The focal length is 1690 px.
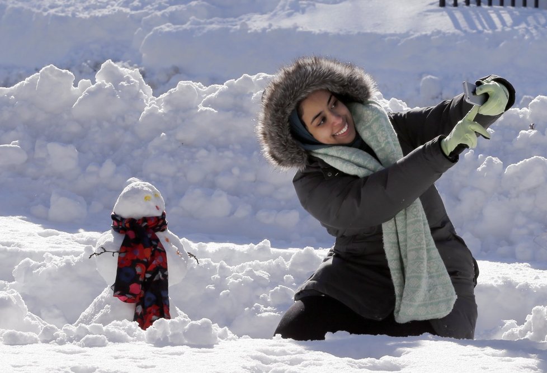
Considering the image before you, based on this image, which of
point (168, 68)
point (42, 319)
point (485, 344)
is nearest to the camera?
point (485, 344)

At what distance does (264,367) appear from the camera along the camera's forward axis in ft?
15.8

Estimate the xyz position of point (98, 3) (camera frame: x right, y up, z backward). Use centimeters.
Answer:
(-268, 280, -2573)

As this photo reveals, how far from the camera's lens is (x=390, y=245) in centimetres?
673

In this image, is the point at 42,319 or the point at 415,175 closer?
the point at 415,175

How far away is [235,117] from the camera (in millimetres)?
13156

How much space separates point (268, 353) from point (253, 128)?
7992mm

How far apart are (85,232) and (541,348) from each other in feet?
22.0

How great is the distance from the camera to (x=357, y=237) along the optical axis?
7043mm

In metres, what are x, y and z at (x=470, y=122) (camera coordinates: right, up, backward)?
(0.71, 0.23, -6.03)

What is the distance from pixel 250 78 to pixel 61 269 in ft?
15.0

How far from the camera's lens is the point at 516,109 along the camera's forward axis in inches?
512

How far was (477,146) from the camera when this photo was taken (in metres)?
12.4

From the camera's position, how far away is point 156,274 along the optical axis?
7852mm

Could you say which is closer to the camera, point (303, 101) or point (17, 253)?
point (303, 101)

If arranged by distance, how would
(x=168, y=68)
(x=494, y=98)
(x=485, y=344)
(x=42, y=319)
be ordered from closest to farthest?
(x=485, y=344) → (x=494, y=98) → (x=42, y=319) → (x=168, y=68)

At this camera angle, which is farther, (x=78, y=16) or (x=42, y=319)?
(x=78, y=16)

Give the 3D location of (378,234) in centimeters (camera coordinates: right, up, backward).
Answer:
(43, -20, -699)

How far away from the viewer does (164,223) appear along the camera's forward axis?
8250mm

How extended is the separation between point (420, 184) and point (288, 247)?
17.2 feet

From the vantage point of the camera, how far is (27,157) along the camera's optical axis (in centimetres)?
1310

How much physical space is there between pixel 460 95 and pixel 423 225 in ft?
2.72

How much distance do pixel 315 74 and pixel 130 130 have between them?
6.59m
